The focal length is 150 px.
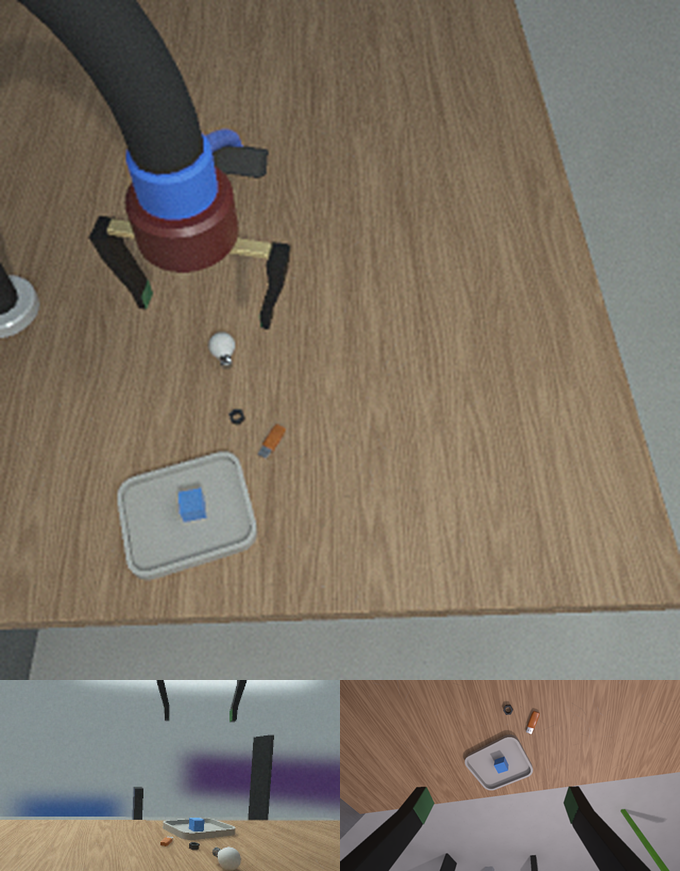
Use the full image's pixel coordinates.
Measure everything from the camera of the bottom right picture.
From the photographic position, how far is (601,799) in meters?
1.71

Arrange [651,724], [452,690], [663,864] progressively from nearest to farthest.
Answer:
1. [452,690]
2. [651,724]
3. [663,864]

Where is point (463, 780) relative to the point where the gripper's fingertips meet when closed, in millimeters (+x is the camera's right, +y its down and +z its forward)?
(-113, -2, 283)

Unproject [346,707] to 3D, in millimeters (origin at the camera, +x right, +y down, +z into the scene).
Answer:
(-321, -133, 301)

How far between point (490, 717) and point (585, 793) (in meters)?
1.63

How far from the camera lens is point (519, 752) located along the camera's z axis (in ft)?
1.13

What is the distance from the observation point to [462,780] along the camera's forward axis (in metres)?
0.41

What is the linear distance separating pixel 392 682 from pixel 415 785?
0.25 m

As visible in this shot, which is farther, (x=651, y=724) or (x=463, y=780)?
(x=463, y=780)

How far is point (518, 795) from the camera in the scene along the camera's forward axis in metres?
1.71

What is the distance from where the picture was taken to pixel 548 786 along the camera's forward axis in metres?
0.41

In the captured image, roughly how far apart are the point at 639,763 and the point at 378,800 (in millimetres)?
711

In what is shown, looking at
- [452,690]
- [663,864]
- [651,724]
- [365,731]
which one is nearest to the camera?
[452,690]

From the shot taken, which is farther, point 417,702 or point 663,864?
point 663,864

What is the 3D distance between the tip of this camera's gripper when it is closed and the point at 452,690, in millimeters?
248

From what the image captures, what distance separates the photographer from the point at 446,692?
0.917 ft

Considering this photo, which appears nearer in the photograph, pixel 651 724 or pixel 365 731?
pixel 651 724

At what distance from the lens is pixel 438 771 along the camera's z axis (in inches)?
15.32

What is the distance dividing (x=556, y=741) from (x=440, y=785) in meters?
0.32

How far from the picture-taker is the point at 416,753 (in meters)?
0.36

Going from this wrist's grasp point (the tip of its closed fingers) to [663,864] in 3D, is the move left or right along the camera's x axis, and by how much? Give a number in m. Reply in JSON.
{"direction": "right", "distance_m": 1.305}

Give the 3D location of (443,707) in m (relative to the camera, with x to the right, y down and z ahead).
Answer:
(-0.127, -0.130, 0.296)

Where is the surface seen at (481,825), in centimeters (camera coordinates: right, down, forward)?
(-39.0, 67.6, 207.3)

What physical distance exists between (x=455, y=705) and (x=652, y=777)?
1932 millimetres

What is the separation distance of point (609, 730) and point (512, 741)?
0.20m

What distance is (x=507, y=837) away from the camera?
7.302 ft
